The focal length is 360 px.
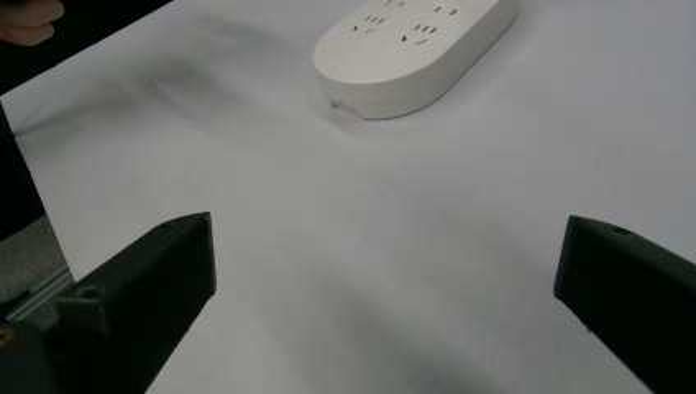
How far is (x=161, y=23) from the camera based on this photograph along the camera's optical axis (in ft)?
1.482

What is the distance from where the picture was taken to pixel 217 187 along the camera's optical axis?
0.240 m

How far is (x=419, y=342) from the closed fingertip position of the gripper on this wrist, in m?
0.069

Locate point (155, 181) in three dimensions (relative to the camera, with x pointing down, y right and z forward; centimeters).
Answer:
(-1.2, -14.1, 26.2)

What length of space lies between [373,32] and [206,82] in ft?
0.557

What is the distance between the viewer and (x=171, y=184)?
25.5cm

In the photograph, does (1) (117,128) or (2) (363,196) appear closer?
(2) (363,196)

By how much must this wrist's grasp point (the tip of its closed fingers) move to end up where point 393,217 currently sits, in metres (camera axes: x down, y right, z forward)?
(0.002, 0.016, 0.078)

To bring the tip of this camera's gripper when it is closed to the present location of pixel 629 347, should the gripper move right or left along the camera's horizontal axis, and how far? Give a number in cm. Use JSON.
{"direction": "right", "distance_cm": 4.7}

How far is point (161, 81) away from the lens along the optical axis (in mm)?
354

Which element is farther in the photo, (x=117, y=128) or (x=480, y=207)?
(x=117, y=128)

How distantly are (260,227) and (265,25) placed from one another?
0.838 ft

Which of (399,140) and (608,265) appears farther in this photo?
(399,140)

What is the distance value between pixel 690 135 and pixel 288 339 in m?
0.219

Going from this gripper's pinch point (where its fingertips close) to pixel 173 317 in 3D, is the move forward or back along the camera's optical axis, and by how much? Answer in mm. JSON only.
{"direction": "back", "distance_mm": 37}

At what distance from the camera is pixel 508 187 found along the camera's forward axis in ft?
0.601

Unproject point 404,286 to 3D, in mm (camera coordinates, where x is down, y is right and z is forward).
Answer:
(41, 27, 167)

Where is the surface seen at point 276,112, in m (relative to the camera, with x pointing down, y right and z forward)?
(-0.066, -0.054, 0.273)

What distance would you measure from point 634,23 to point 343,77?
0.193 m

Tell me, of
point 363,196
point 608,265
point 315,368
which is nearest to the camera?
point 608,265

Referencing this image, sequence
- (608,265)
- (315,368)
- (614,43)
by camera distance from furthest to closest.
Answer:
(614,43) → (315,368) → (608,265)

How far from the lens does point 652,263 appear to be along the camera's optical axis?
6.4cm

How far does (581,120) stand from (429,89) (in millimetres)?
87

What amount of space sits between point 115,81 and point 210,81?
0.139 m

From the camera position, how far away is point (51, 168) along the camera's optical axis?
31.1 cm

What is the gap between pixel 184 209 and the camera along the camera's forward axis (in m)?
0.236

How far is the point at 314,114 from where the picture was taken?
0.259 meters
